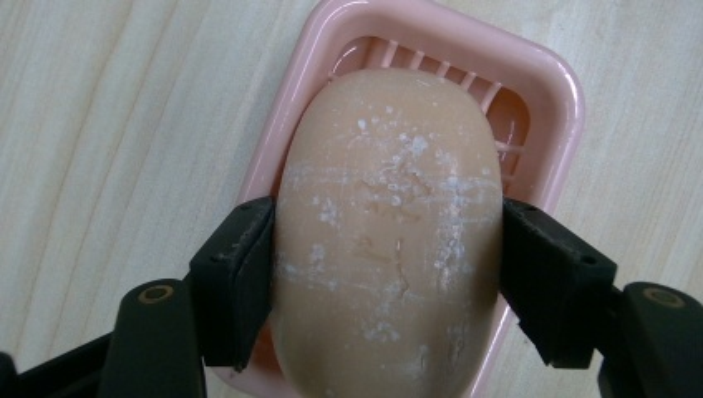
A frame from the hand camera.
range the pink soap dish at 554,100 to the spot at 174,35: 13.2 cm.
farthest of the spot at 174,35 and the pink soap dish at 554,100: The spot at 174,35.
depth reading for the spot at 446,27: 10.7 cm.
the spot at 615,179 observed depth: 13.6 cm.
measured depth of the spot at 375,126: 8.0 cm.
the spot at 615,179 distance from the spot at 77,307: 20.9 cm.
depth reading for the spot at 231,113: 13.2 cm.
